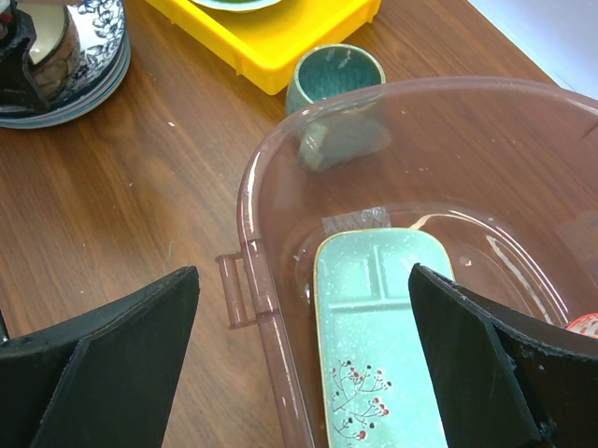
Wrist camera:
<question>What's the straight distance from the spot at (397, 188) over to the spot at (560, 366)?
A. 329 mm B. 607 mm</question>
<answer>A. 329 mm</answer>
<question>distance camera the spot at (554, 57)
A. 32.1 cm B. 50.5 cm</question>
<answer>B. 50.5 cm</answer>
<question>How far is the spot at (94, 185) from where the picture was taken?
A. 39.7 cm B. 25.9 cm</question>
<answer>A. 39.7 cm</answer>
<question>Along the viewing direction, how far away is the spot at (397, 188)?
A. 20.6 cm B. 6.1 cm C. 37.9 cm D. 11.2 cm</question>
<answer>C. 37.9 cm</answer>
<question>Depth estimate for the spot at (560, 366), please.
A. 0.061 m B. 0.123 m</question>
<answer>A. 0.061 m</answer>
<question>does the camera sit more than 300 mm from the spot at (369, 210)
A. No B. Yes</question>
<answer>B. Yes</answer>
